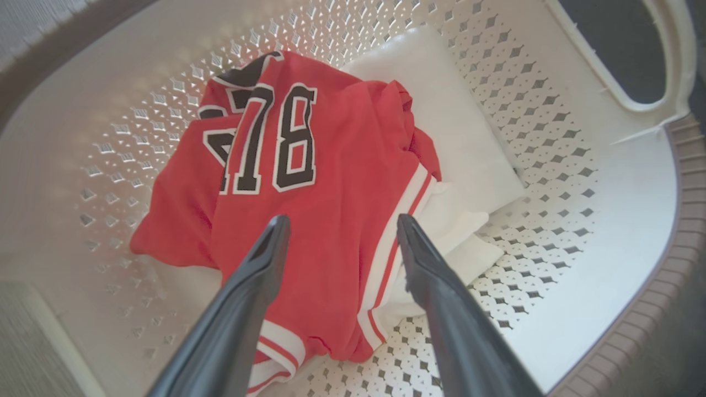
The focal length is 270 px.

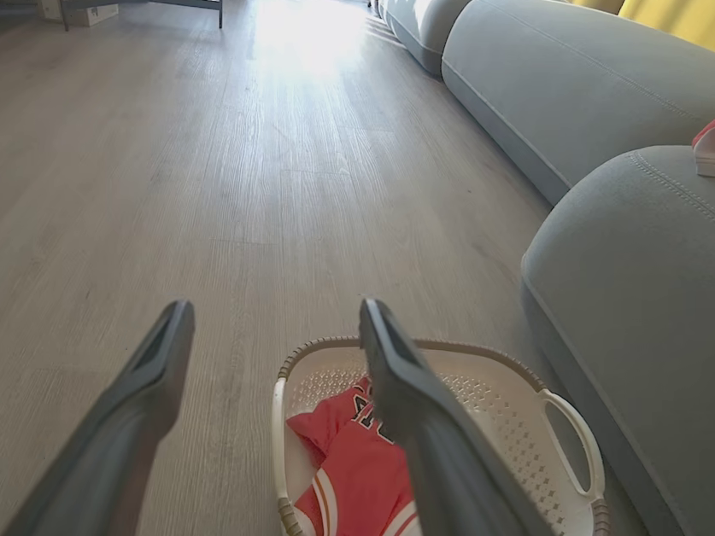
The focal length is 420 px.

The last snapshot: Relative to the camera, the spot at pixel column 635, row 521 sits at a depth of 57.5 centimetres.
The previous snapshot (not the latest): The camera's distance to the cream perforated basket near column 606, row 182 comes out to 15.4 centimetres.
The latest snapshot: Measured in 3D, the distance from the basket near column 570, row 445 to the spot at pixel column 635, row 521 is 21.0 centimetres.
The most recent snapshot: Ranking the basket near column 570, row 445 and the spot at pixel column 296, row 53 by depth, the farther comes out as the spot at pixel column 296, row 53.
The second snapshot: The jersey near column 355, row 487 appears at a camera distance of 42.2 centimetres.
